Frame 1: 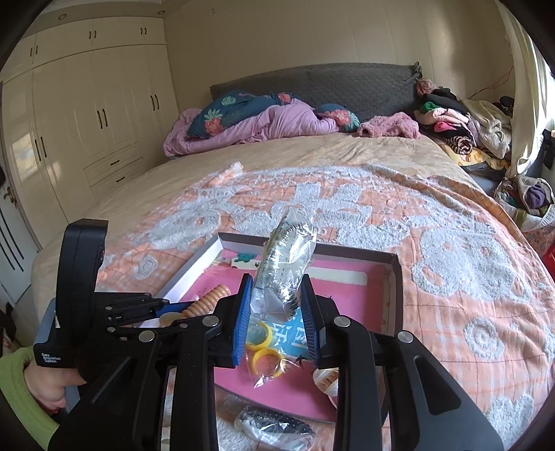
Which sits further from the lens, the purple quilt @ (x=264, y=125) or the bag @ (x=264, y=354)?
purple quilt

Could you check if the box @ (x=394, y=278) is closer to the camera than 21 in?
Yep.

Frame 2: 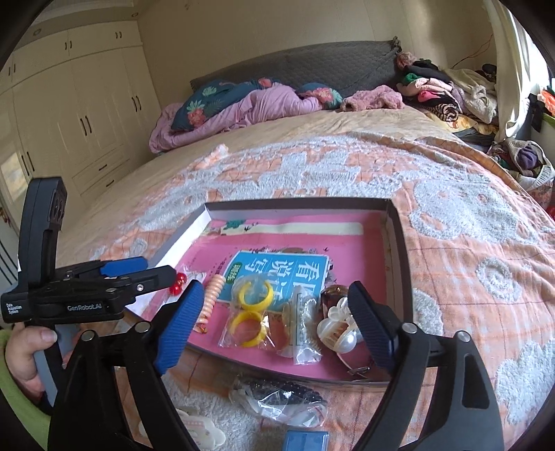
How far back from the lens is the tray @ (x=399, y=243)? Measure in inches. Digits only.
7.8

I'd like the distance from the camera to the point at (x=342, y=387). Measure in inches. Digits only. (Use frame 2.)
4.9

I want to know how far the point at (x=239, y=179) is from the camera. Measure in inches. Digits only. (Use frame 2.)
20.0

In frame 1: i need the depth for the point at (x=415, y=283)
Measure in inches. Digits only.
9.8

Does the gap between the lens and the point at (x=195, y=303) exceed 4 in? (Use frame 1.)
Yep.

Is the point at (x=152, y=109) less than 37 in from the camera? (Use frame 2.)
Nope.

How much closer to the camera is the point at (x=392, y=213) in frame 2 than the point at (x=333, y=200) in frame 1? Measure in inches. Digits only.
10.1

